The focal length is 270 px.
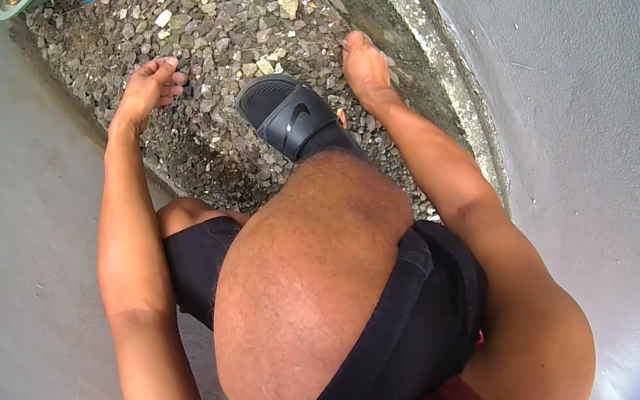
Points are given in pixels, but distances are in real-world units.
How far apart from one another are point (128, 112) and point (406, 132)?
0.37 metres

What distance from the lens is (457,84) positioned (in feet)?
0.98

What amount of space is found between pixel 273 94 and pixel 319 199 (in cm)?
32.5

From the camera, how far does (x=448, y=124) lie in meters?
0.39

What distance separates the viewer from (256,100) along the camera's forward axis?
42.1 cm

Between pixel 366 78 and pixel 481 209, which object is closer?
pixel 481 209

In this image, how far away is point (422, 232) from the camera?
182 mm

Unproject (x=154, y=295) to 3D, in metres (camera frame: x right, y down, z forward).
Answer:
(-0.160, 0.097, 0.219)

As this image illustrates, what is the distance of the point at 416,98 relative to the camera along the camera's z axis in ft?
1.40

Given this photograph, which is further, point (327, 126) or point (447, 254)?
point (327, 126)

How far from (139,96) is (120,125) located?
4.6 centimetres

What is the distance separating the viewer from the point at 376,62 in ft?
1.25

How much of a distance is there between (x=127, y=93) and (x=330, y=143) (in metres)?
0.34

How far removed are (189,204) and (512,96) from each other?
402 millimetres

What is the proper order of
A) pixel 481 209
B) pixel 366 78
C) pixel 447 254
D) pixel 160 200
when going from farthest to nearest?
pixel 160 200, pixel 366 78, pixel 481 209, pixel 447 254

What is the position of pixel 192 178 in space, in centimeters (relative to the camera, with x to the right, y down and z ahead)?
(-25.5, -4.1, 49.8)

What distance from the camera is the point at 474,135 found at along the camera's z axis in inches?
13.62

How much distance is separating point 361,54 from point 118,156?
0.37 m

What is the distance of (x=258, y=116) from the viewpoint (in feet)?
1.40

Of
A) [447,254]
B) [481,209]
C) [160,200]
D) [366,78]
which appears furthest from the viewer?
[160,200]

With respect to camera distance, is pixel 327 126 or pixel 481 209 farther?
pixel 327 126

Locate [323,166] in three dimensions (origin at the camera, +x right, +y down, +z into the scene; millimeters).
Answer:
(3, -23, 190)

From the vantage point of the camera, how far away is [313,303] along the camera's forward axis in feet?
0.33
